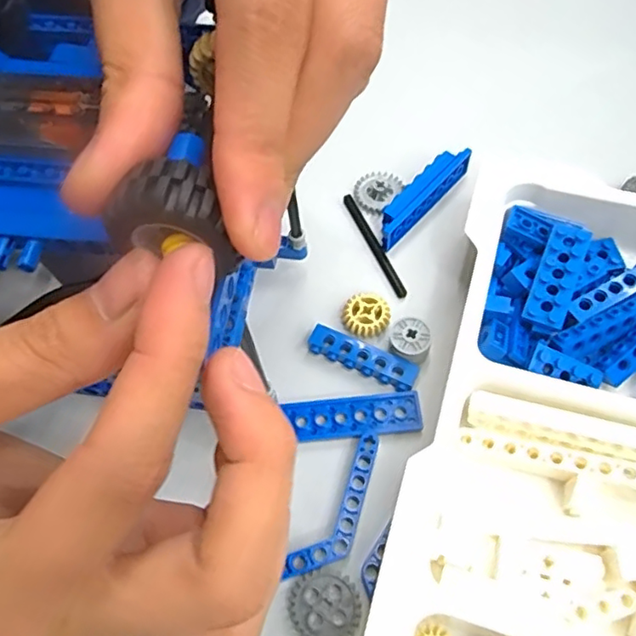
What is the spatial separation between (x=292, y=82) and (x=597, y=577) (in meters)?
0.191

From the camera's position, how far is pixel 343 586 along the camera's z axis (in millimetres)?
209

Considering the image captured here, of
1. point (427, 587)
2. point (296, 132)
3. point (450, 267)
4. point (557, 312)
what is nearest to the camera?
point (296, 132)

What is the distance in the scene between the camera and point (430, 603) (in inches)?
7.26

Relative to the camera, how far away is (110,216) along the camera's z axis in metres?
0.120

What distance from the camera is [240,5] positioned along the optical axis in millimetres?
103

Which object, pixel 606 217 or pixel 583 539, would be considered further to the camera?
pixel 606 217

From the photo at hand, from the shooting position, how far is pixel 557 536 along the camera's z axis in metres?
0.210

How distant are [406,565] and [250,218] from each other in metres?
0.131

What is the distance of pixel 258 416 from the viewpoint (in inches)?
4.73

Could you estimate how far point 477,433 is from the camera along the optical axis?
222mm

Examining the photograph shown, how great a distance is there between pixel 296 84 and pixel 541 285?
0.527 ft

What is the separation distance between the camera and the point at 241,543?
0.116 meters

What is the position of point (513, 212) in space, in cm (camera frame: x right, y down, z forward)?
(8.6, -4.6, 25.9)

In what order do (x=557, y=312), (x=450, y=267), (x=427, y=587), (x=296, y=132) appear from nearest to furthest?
(x=296, y=132)
(x=427, y=587)
(x=557, y=312)
(x=450, y=267)

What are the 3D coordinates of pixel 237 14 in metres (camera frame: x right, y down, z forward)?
(-0.014, -0.053, 0.104)

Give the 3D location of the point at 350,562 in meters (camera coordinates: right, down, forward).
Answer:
(0.012, 0.088, 0.213)

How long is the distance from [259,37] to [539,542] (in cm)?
18.9

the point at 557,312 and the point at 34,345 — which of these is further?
the point at 557,312

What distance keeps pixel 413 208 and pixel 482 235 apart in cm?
4.5

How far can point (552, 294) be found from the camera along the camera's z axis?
0.238 m

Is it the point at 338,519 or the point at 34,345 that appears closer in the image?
the point at 34,345

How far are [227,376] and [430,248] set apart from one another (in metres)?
0.175
